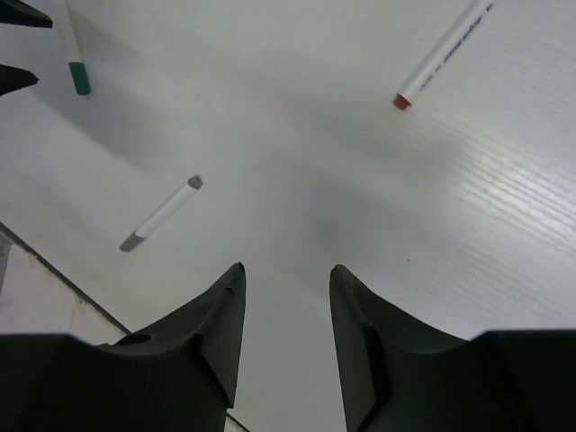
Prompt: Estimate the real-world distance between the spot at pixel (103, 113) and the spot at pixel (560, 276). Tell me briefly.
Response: It comes to 42.0 centimetres.

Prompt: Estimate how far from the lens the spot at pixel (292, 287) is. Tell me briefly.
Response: 31.0 centimetres or so.

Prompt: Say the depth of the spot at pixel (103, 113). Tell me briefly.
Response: 35.8 centimetres.

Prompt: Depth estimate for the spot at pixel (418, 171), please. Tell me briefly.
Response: It's 25.7 centimetres away.

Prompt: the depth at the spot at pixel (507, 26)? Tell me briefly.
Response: I'd estimate 22.4 centimetres.

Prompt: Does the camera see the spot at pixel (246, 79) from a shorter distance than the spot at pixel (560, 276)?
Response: no

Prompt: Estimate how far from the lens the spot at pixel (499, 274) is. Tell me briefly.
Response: The spot at pixel (499, 274) sits about 24.8 centimetres away.

